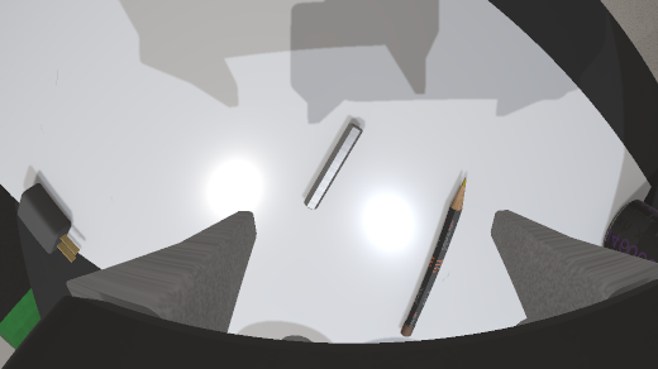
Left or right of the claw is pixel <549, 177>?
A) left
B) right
B

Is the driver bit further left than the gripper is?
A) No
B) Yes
B

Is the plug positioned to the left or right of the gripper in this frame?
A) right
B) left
B

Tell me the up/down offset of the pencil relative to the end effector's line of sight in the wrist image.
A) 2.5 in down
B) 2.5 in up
A

